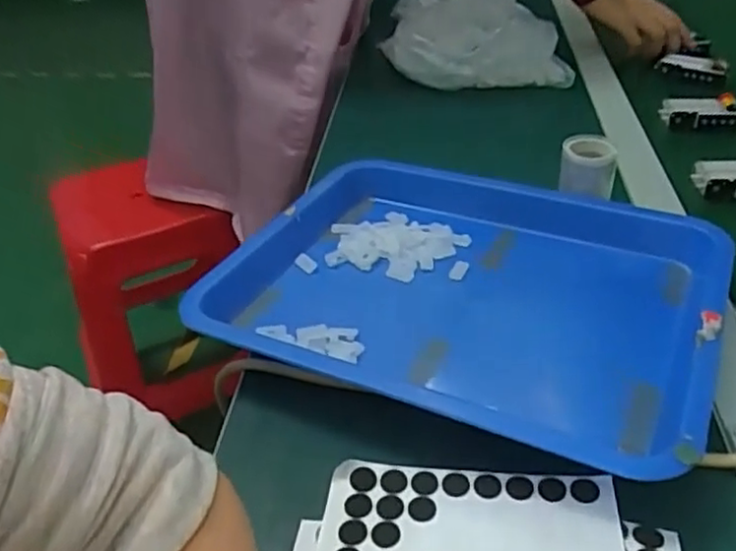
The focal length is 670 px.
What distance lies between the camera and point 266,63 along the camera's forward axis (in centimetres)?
84.9

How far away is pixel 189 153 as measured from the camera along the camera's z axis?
1.10 meters

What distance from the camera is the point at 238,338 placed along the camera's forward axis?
42.0cm

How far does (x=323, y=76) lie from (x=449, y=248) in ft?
1.33

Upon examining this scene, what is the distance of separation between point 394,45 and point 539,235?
1.139ft

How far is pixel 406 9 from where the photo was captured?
0.90 meters

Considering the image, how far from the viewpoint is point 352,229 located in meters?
0.55

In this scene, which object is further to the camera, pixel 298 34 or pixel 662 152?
pixel 298 34

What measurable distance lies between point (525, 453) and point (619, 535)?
0.213 ft

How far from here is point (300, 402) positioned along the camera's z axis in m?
0.42

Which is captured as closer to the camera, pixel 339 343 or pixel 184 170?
pixel 339 343

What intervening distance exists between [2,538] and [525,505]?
23.9 centimetres

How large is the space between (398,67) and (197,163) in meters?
0.44

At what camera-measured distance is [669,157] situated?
692 millimetres

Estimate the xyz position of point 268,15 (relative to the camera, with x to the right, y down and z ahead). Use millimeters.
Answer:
(-123, -322, 831)

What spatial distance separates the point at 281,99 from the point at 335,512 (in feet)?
1.97

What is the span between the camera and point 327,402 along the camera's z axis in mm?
422

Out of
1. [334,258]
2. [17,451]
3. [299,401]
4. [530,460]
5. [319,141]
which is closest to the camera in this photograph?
[17,451]

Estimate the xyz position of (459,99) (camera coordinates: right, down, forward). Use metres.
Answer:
(0.112, -0.215, 0.811)

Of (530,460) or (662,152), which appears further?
(662,152)

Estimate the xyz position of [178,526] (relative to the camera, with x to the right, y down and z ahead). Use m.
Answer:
(-0.073, 0.097, 0.261)

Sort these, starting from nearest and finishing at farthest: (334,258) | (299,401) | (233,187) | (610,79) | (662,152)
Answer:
(299,401), (334,258), (662,152), (610,79), (233,187)

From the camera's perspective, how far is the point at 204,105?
102.6 centimetres
